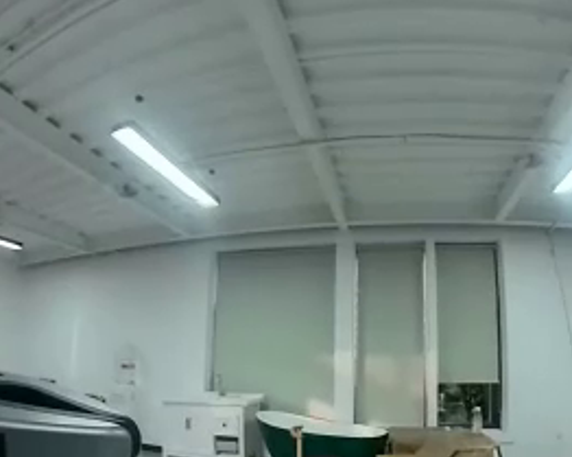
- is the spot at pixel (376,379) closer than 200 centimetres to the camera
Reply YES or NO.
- NO.
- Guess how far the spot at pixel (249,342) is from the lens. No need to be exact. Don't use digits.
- Three hundred eighty-eight centimetres.
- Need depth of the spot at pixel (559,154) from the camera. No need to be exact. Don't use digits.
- Two hundred twenty-one centimetres.
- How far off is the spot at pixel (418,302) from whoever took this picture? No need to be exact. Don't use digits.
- Three hundred forty-three centimetres.
